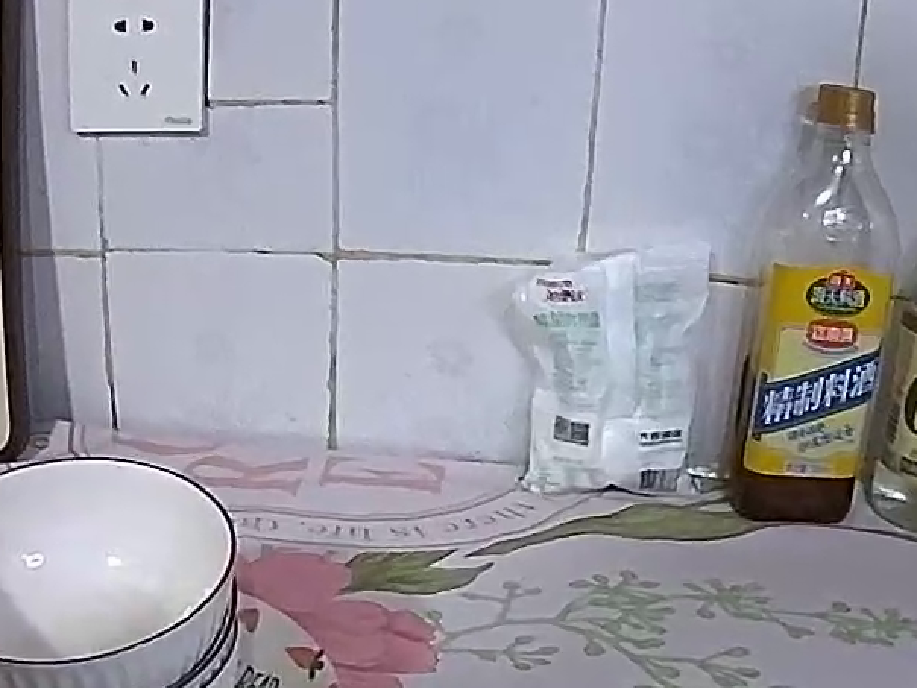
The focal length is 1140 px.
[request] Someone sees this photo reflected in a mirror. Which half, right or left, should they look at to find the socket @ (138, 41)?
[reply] right
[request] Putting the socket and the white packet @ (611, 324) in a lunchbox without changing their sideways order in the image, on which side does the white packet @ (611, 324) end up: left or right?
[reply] right
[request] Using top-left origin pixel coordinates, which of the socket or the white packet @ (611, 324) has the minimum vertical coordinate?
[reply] the socket
